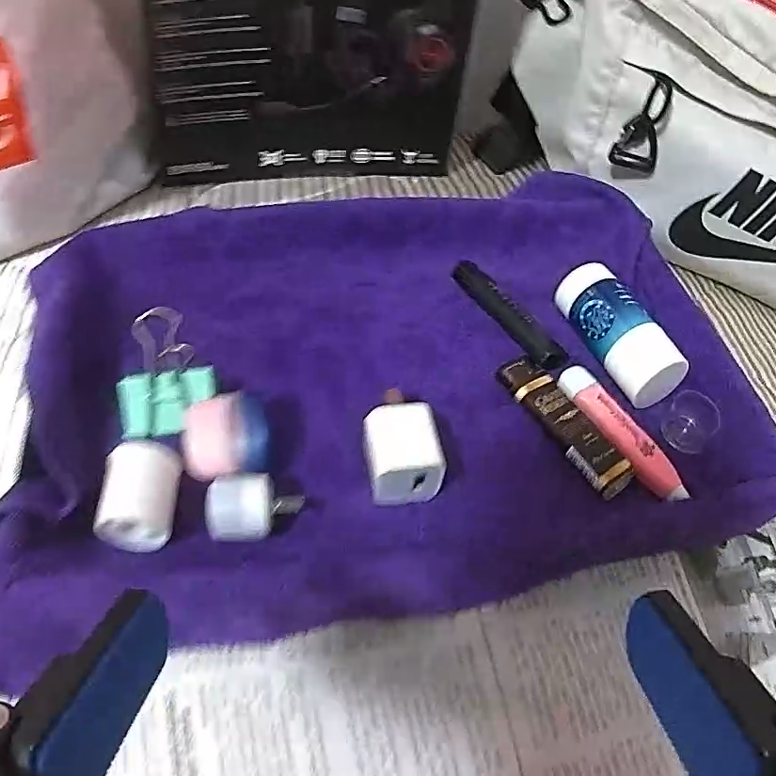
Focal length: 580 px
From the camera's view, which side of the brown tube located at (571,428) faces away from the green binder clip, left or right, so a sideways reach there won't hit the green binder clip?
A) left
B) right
B
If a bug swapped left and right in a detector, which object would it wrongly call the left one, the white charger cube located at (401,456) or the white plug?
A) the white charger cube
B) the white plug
A
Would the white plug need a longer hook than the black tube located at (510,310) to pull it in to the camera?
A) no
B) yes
A
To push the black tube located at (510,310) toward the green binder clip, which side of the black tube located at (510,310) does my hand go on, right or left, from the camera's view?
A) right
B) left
A
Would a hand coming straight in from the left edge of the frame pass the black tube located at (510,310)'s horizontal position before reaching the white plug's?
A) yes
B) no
B
